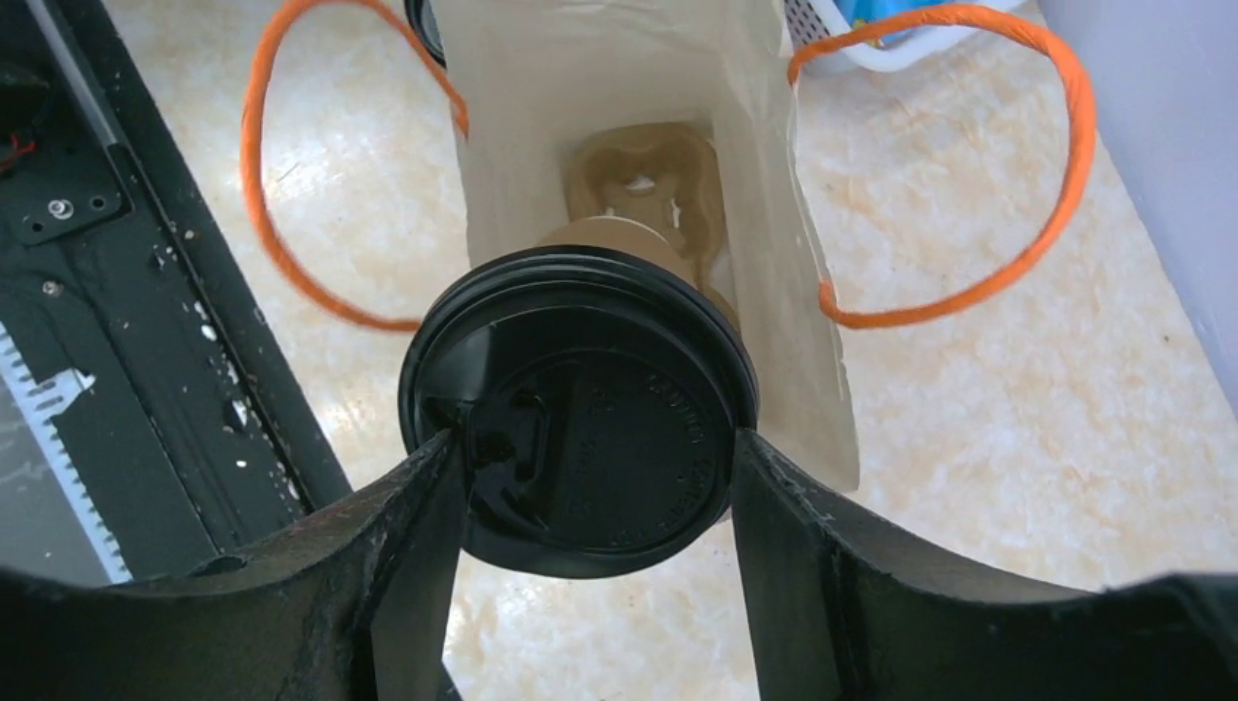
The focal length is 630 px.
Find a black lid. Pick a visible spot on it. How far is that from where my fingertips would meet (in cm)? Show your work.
Where the fingertips would meet: at (602, 442), depth ≈ 14.9 cm
Black lid: at (578, 364), depth ≈ 13.9 cm
Ahead = object depth - fingertip depth = 13.9 - 14.9 = -1.0 cm
Right of the fingertips ≈ -0.5 cm
Down from the fingertips ≈ -1.8 cm
Total distance = √(ahead² + right² + down²) = √((-1.0)² + (-0.5)² + (-1.8)²) = 2.1 cm
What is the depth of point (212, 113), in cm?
45.1
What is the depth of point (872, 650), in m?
0.069
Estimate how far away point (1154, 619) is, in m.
0.037
